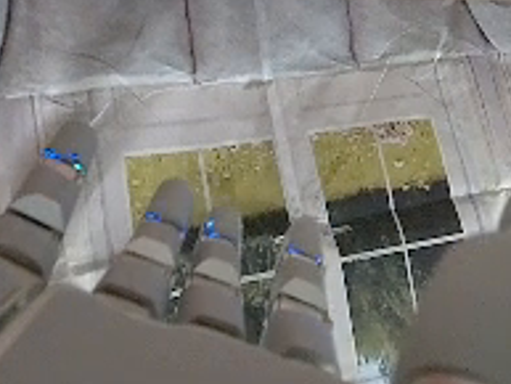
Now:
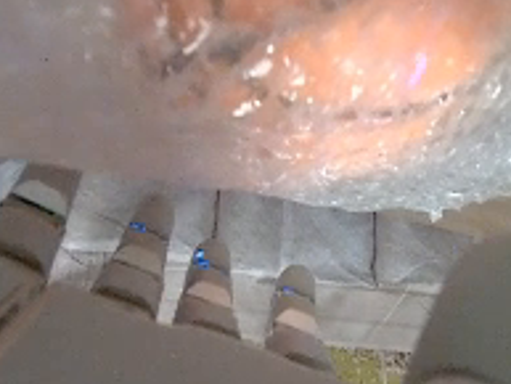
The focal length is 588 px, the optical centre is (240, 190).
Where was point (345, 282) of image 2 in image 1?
[327, 69]
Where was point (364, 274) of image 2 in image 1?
[344, 57]
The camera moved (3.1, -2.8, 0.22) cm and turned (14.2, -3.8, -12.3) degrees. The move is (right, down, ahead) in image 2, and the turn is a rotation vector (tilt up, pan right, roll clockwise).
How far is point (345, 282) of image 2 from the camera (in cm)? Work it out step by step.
Same point in image 1: (327, 69)
Lens distortion: small, but non-square pixels can throw off triangulation
Depth by eye ≈ 62.7 cm
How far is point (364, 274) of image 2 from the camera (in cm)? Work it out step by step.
Same point in image 1: (344, 57)
Lens distortion: small, but non-square pixels can throw off triangulation
Depth by eye ≈ 63.8 cm
